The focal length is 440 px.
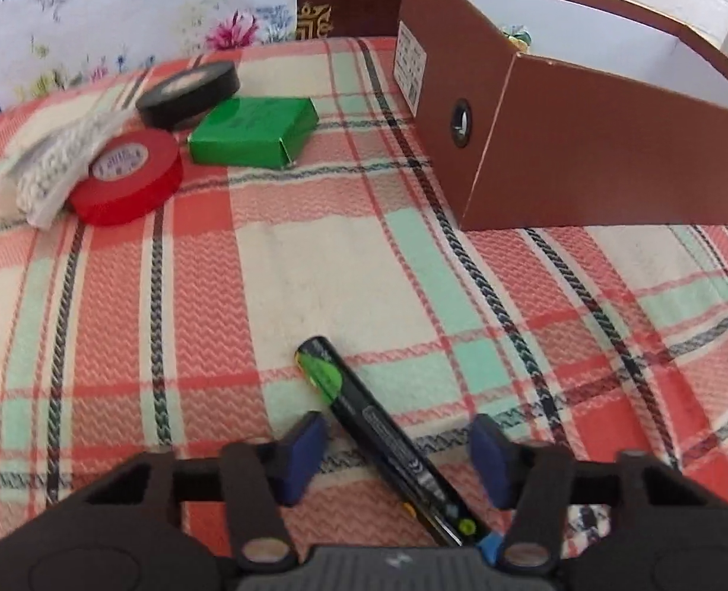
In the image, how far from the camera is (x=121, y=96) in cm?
28.5

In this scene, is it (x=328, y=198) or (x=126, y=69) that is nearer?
(x=328, y=198)

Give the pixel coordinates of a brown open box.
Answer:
[597,135]

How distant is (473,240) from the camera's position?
213 millimetres

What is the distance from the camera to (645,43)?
0.287 meters

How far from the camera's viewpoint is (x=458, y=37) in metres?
0.182

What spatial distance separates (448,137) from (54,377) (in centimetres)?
21.5

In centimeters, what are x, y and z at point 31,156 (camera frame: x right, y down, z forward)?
(-18.2, -7.8, 18.2)

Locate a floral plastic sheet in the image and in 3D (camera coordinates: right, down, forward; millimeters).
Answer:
(81, 16), at (-259, -255, 279)

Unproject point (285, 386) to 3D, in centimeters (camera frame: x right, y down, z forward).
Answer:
(-2.9, 3.3, 15.6)

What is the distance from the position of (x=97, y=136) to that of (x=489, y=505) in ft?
0.803

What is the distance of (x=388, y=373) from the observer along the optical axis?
0.534ft

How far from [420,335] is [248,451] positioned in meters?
0.097

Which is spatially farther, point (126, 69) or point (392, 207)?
point (126, 69)

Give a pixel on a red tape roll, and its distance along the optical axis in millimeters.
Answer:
(129, 176), 202 millimeters

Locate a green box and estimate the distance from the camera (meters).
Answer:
(253, 132), 0.226 meters

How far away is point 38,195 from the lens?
0.168 meters

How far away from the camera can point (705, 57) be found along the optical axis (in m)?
0.256

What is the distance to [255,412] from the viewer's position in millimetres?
149

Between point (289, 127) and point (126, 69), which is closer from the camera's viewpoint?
point (289, 127)

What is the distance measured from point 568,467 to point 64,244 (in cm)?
23.6

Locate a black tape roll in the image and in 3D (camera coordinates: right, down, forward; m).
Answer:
(188, 95), at (-0.110, -0.125, 0.240)

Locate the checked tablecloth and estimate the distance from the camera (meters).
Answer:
(348, 271), 0.192 meters
